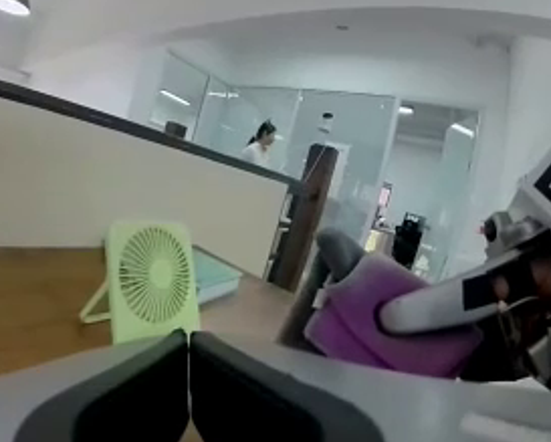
how far away is the purple cloth near (358, 313) from the camera in this shot
Reply in plain English. The purple cloth near (358, 313) appears at a camera distance of 0.22m.
How far off is the green fan near (154, 283) from whoever took this picture? Reply in plain English. In this image, the depth of the green fan near (154, 283) is roughly 0.33m.
Which one is farther, camera-wise: the point at (293, 396) or the point at (57, 13)? Reply in plain English. Of the point at (293, 396) and the point at (57, 13), the more remote from the camera is the point at (57, 13).
Which sits further from the lens, the point at (438, 71) or the point at (132, 307)? Reply in plain English. For the point at (132, 307) versus the point at (438, 71), the deeper object is the point at (438, 71).
